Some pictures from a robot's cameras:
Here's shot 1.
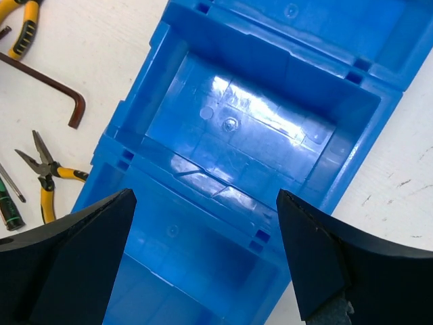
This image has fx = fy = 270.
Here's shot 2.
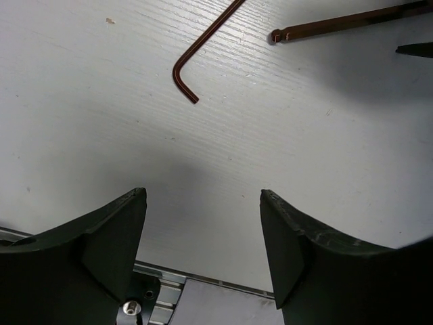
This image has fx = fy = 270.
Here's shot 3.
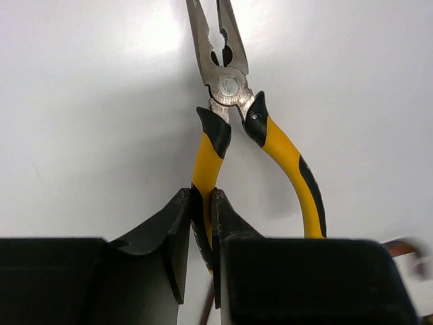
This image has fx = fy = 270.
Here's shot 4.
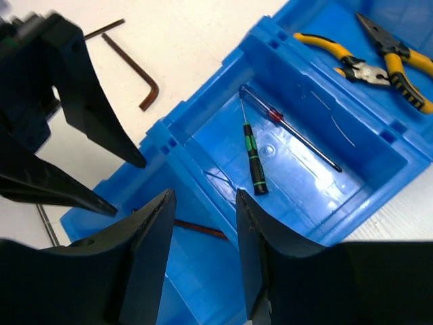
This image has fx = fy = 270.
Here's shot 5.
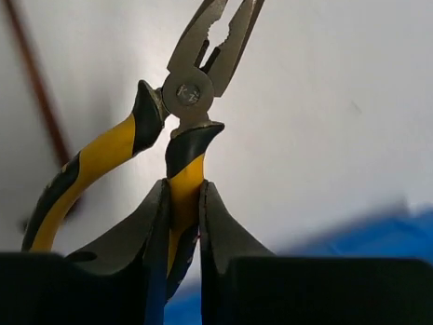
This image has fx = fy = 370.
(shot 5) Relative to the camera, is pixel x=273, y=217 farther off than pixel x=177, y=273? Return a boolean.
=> True
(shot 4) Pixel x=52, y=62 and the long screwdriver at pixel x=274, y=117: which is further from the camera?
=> The long screwdriver at pixel x=274, y=117 is more distant.
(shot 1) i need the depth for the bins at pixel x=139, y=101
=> 30.9 centimetres.
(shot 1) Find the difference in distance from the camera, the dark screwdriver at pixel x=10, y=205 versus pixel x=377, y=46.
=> 9.6 centimetres, approximately.
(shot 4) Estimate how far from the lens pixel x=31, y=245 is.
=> Its depth is about 44.2 centimetres.
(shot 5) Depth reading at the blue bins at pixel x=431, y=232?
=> It's roughly 30.5 centimetres from the lens.
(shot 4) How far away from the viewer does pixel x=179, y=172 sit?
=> The camera is 26.5 centimetres from pixel x=179, y=172.
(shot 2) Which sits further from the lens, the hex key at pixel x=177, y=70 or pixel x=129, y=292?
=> Pixel x=129, y=292.
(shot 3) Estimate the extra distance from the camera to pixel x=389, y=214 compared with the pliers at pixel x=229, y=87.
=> 8.9 centimetres farther.
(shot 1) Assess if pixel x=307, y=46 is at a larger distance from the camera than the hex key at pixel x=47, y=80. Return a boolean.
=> False
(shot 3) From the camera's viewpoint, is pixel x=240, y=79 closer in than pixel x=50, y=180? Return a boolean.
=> True
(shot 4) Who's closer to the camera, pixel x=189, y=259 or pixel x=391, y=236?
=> Pixel x=391, y=236, by the look of it.
